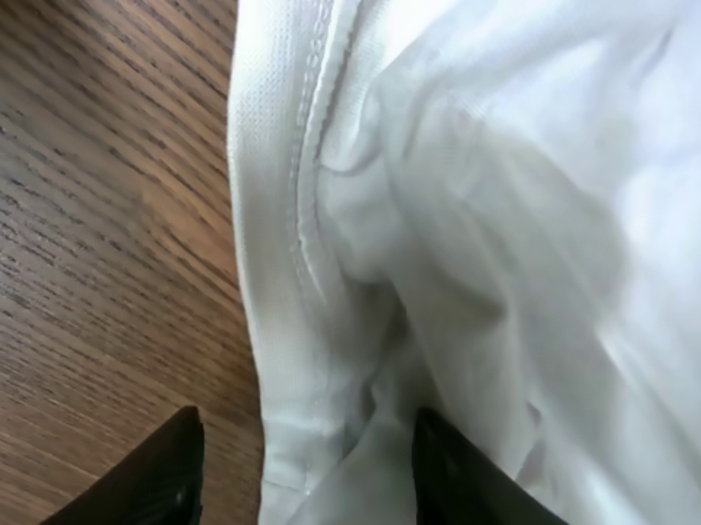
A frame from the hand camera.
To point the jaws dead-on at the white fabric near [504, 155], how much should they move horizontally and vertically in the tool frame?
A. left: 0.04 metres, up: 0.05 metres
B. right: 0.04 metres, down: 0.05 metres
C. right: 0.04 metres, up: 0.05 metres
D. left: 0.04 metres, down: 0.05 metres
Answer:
C
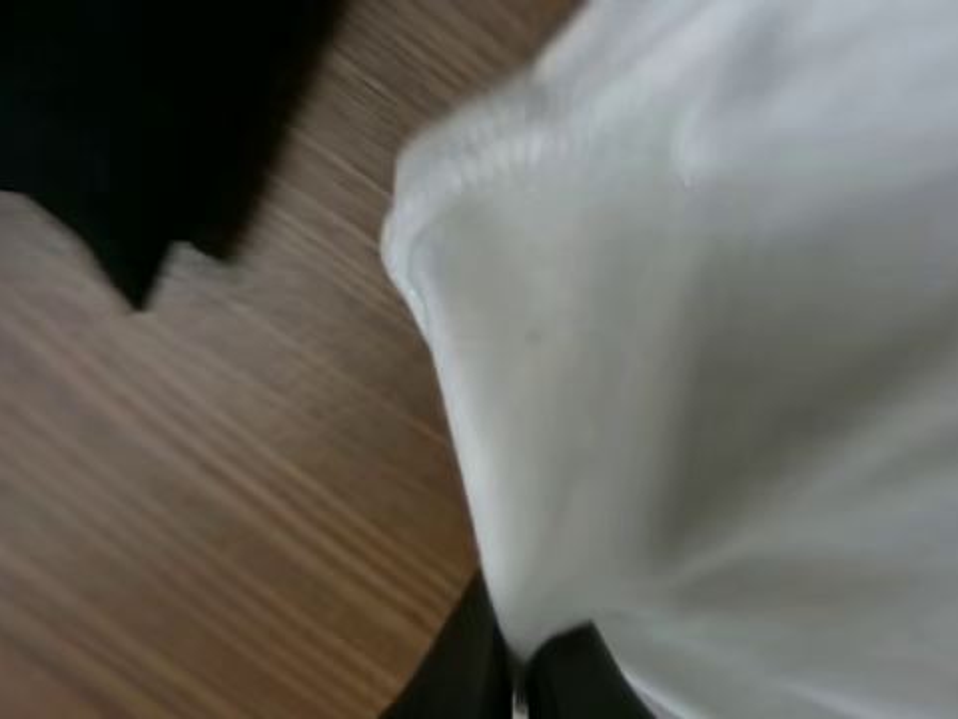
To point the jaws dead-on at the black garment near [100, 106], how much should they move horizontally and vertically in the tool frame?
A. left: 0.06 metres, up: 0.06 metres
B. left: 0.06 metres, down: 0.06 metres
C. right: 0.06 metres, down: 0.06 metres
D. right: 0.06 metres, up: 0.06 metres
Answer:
A
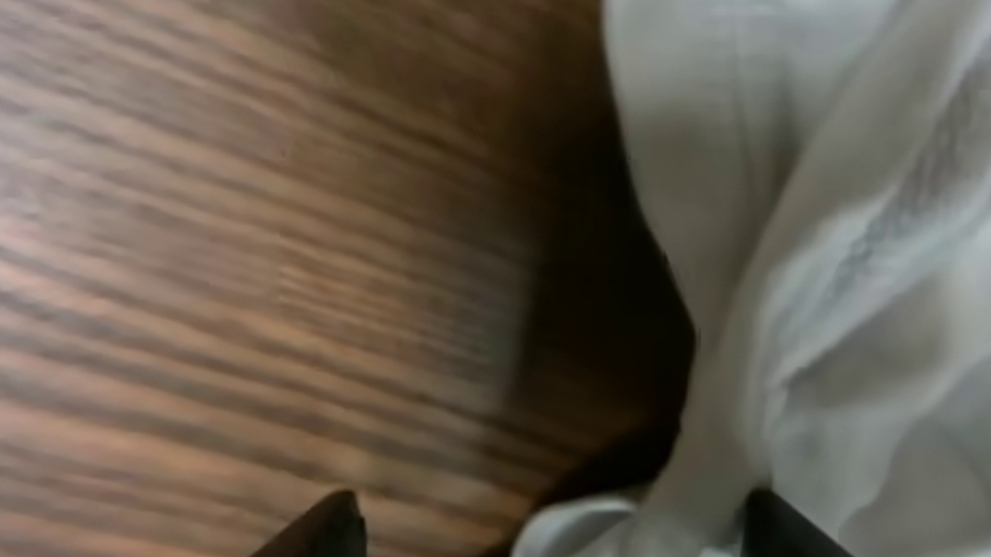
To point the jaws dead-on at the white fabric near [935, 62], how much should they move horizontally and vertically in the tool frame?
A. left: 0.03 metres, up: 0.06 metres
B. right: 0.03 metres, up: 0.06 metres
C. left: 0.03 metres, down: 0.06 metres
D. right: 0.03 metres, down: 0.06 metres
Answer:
B
